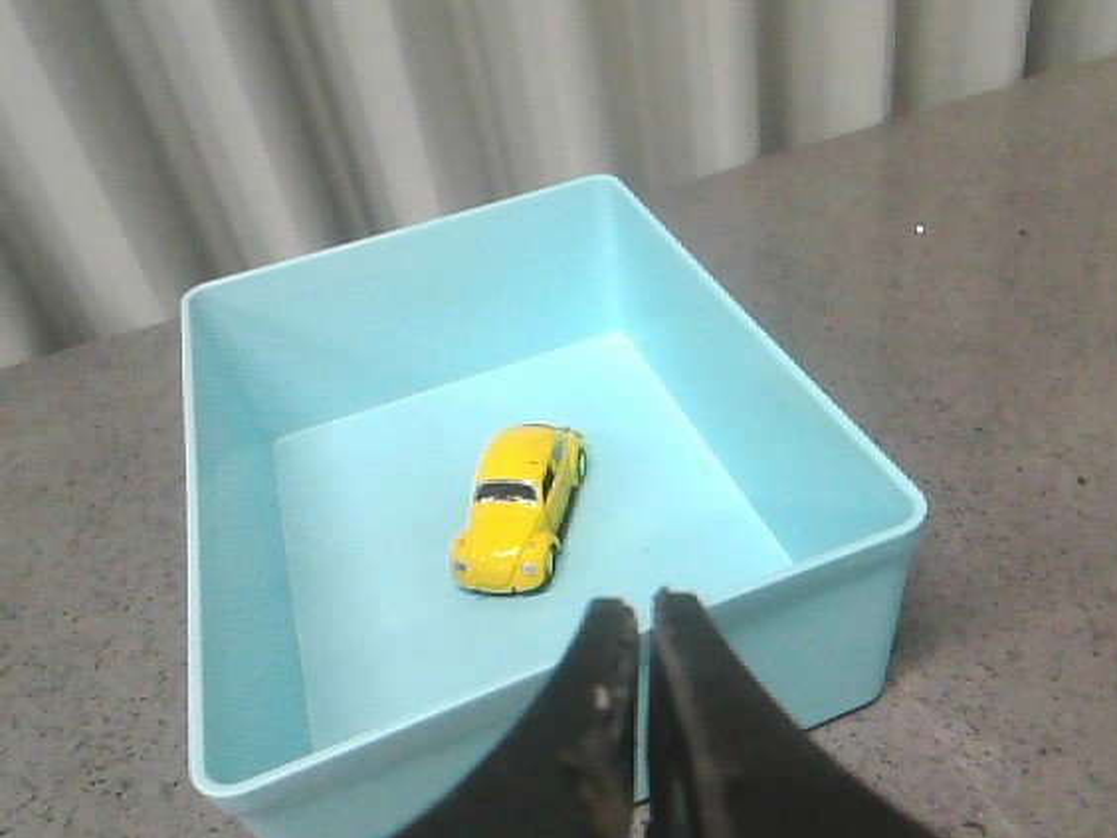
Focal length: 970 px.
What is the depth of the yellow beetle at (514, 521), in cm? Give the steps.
Real size ≈ 8.7 cm
Endpoints: (492, 592), (546, 424)
Size in the image = √((546 - 492)² + (592 - 424)²) = 176 px
Depth = focal length · real size / size in the image = 970 · 8.7 / 176 = 47.9 cm
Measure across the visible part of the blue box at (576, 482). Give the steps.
Real size ≈ 23.7 cm
Endpoints: (190, 603), (829, 404)
Size in the image = √((829 - 190)² + (603 - 404)²) = 669 px
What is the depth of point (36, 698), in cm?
43.8
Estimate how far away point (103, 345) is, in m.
0.659
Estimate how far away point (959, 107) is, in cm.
80.2
